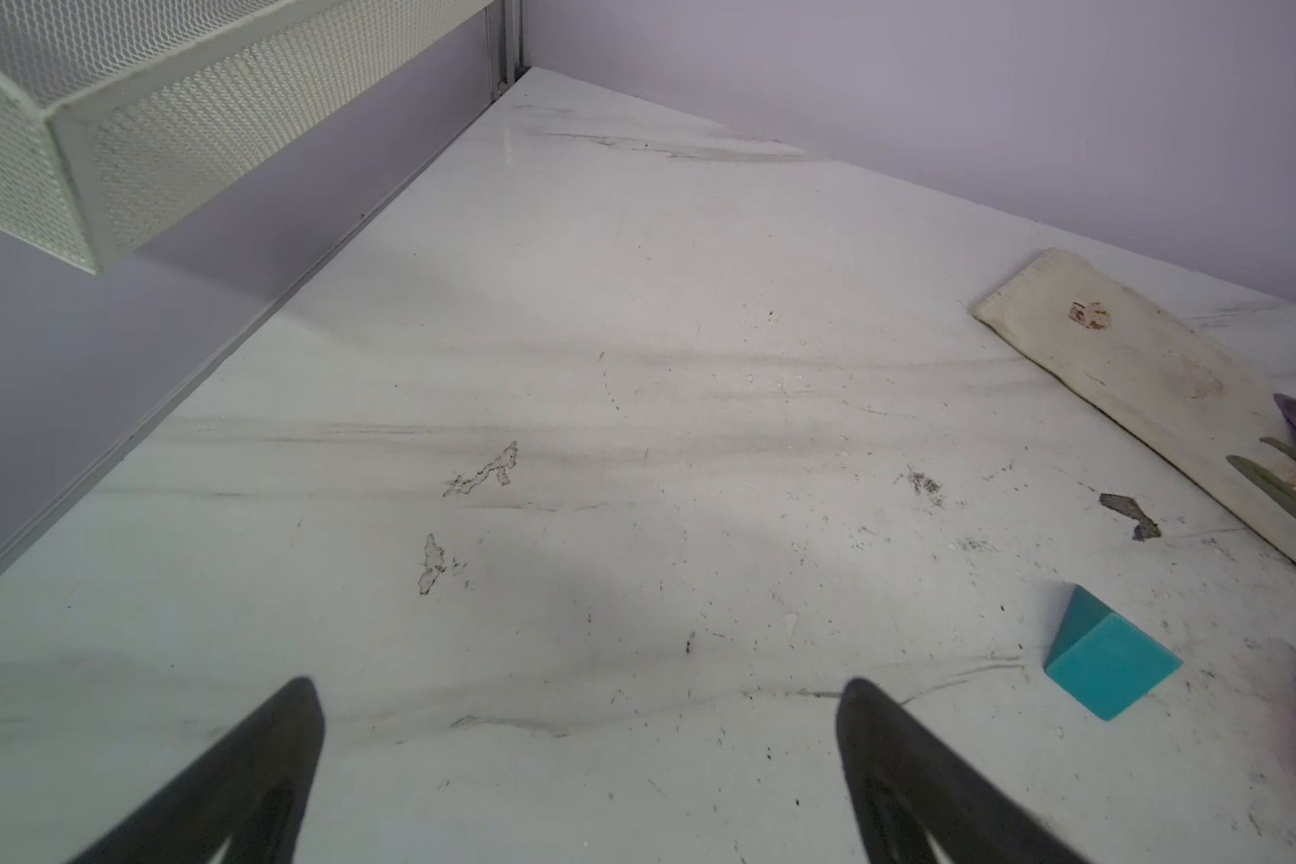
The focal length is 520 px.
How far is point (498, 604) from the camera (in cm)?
24.7
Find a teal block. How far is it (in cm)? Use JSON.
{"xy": [1107, 664], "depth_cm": 23.8}
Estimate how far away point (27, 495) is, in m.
0.270
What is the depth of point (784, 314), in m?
0.367
